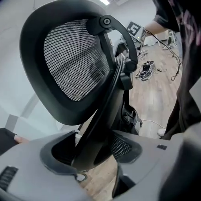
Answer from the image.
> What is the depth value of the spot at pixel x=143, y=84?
1.28 metres
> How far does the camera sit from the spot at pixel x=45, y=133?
0.85 metres
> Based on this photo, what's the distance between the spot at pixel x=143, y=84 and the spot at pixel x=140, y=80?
0.20 metres
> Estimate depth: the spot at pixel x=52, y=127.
1.08 metres
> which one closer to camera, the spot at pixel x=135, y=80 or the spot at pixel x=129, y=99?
the spot at pixel x=129, y=99
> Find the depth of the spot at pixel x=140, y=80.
1.41 metres
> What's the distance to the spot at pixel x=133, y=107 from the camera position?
1.15 metres
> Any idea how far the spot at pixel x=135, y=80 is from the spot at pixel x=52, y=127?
2.49 metres
